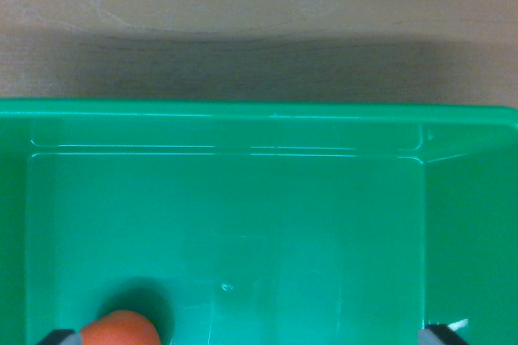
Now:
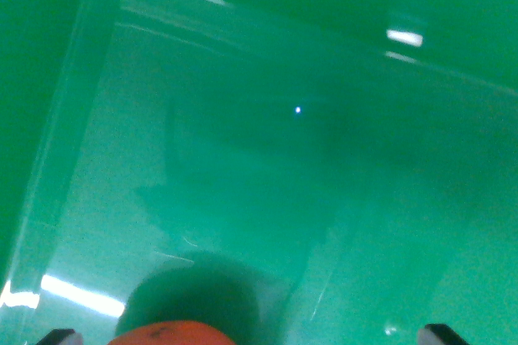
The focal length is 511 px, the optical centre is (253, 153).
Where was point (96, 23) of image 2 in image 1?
[36, 182]
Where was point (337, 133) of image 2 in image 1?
[168, 198]
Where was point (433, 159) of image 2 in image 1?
[218, 197]
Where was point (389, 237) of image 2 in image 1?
[209, 241]
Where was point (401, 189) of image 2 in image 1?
[207, 216]
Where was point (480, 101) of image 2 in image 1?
[231, 163]
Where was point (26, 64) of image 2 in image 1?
[7, 214]
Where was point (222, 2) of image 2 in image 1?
[93, 154]
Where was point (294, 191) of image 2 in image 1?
[155, 233]
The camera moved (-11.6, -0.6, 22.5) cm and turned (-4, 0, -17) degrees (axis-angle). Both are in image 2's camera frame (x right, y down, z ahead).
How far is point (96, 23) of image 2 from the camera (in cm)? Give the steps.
Same point in image 1: (36, 182)
Lens distortion: small
Without the rotation = (36, 182) rotated by (4, 0, 17) degrees = (42, 82)
Disparity in y = 82 - 23 = 59 px
Pixels from centre = 82 - 153 = -71 px
Depth = (focal length * move down - pixels from centre * move ahead) / disparity = (511 * (-0.6) - (-71) * 22.5) / 59 = (-306.6 - (-1597.5)) / 59 = 1290.9 / 59 = 21.9 cm
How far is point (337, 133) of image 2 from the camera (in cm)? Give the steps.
Same point in image 1: (168, 198)
Lens distortion: small
Without the rotation = (168, 198) rotated by (4, 0, 17) degrees = (164, 136)
Disparity in x = 164 - 337 = -173 px
Pixels from centre = 164 - 253 = -89 px
Depth = (focal length * move right - pixels from centre * move ahead) / disparity = (511 * (-11.6) - (-89) * 22.5) / (-173) = (-5927.6 - (-2002.5)) / (-173) = -3925.1 / (-173) = 22.7 cm
